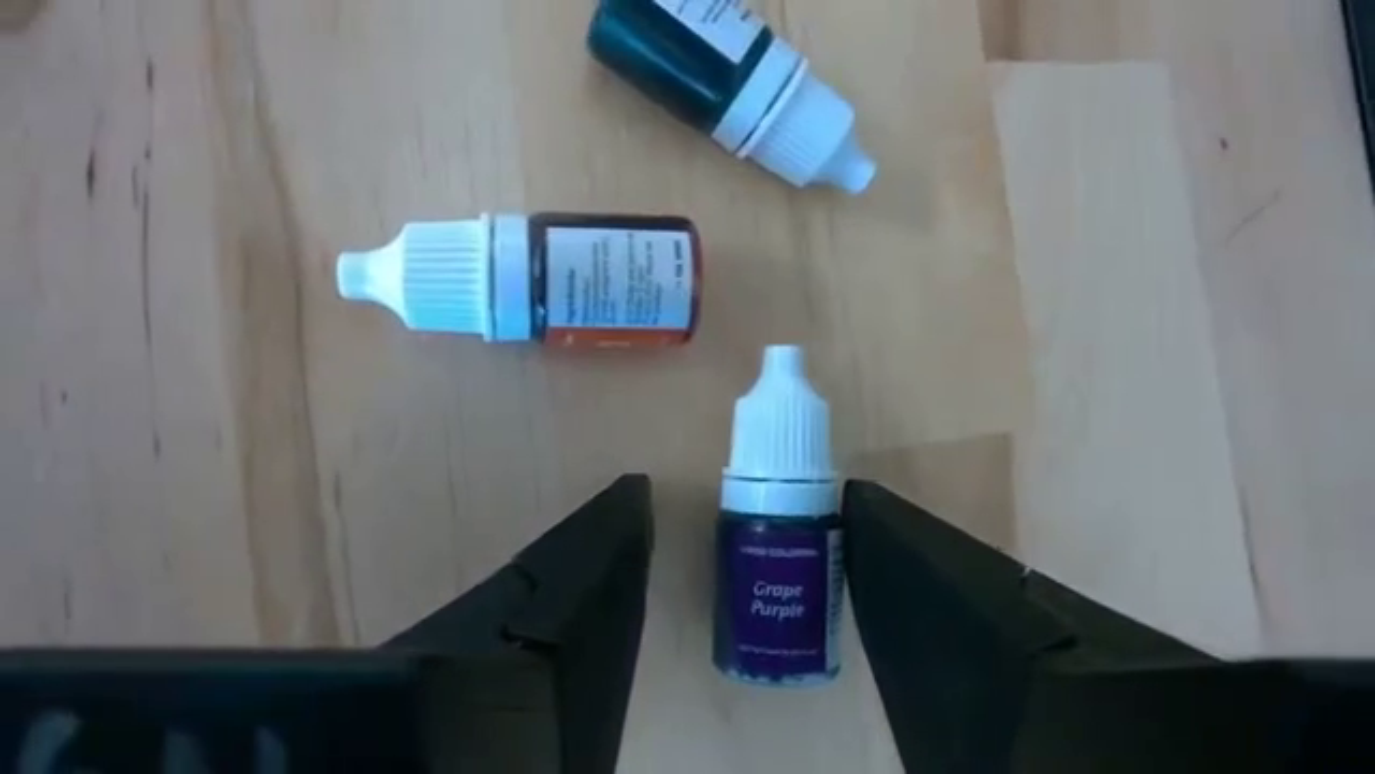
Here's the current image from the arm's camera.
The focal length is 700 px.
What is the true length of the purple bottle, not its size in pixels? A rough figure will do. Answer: ~5 cm
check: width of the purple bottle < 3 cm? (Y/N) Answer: Y
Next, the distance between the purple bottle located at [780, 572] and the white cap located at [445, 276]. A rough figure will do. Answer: ~6 cm
